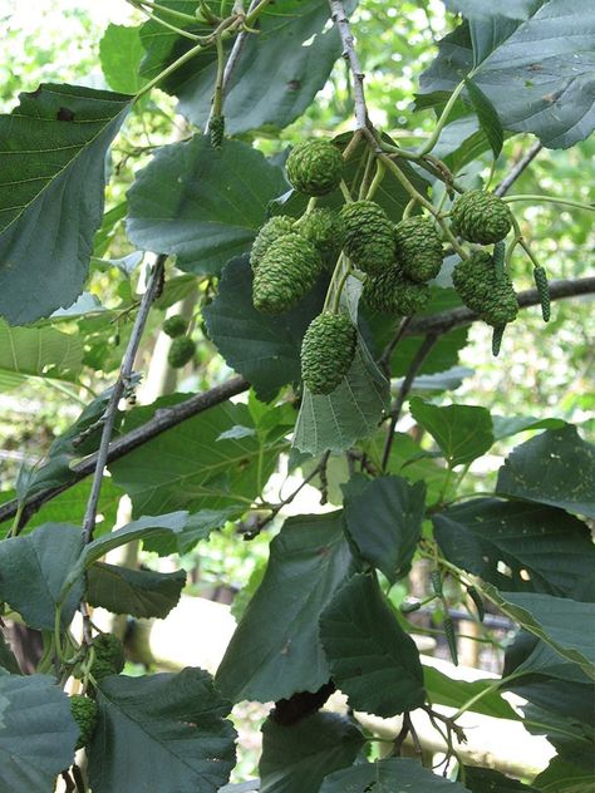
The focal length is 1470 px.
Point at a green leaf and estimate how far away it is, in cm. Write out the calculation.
Location: (289, 612)
Edge pixels: (254, 698), (332, 512)
Size in pixels = √((332 − 254)² + (698 − 512)²) = 202 px
True size ≈ 6.3 cm
Distance from the camera = focal length × true size ÷ size in pixels = 1470 × 6.3 ÷ 202 = 45.8 cm
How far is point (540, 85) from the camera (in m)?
0.41
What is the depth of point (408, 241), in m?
0.37
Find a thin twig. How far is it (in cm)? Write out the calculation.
Location: (118, 394)
Edge pixels: (85, 542), (161, 254)
Size in pixels = √((161 − 85)² + (542 − 254)²) = 298 px
True size ≈ 8.9 cm
Distance from the camera = focal length × true size ÷ size in pixels = 1470 × 8.9 ÷ 298 = 43.9 cm
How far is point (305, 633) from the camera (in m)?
0.45
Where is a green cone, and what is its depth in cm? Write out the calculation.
Location: (328, 351)
Edge pixels: (316, 393), (337, 314)
Size in pixels = √((337 − 316)² + (393 − 314)²) = 82 px
True size ≈ 2.1 cm
Distance from the camera = focal length × true size ÷ size in pixels = 1470 × 2.1 ÷ 82 = 37.6 cm
